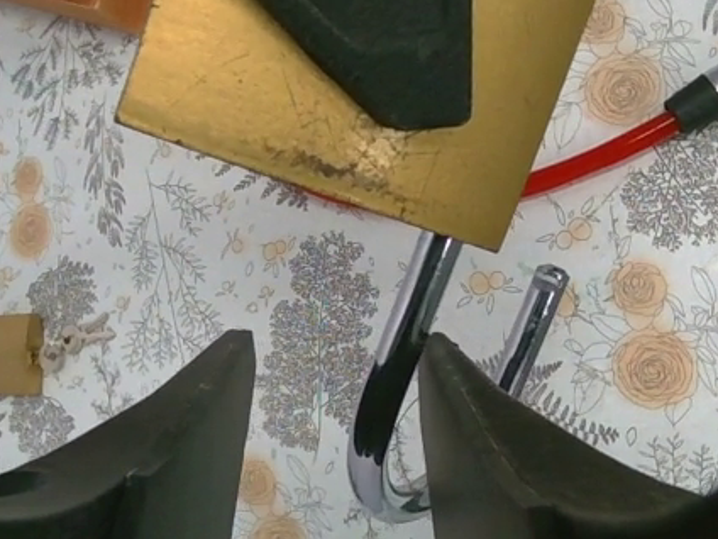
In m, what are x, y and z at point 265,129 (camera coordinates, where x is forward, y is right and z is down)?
(0.108, -0.014, -0.021)

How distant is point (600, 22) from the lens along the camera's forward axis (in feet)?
1.29

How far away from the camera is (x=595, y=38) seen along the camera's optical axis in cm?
39.4

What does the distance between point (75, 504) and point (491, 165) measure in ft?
0.27

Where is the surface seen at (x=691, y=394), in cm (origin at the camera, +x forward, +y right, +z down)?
(36.4, 16.5, 6.2)

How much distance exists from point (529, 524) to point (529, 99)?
7.4cm

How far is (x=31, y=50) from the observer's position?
0.54 meters

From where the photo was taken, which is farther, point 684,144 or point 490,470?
point 684,144

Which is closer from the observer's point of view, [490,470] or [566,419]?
[490,470]

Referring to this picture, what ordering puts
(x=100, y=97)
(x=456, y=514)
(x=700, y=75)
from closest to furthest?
1. (x=456, y=514)
2. (x=700, y=75)
3. (x=100, y=97)

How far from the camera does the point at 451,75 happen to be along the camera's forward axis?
10.3 cm

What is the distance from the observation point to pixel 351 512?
42.2 centimetres

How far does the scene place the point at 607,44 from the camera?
0.39 metres

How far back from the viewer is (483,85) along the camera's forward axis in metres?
0.11

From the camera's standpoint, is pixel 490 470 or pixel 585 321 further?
pixel 585 321

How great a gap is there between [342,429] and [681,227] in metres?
0.22

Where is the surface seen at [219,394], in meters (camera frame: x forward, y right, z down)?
(0.110, -0.021, 0.019)

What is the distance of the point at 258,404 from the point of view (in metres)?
0.45

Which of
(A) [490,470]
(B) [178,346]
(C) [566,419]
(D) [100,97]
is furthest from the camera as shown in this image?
(D) [100,97]

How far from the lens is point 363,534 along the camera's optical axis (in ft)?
1.37

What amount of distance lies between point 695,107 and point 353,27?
0.31 metres

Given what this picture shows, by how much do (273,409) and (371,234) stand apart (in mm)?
122

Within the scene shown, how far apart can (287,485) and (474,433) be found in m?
0.37
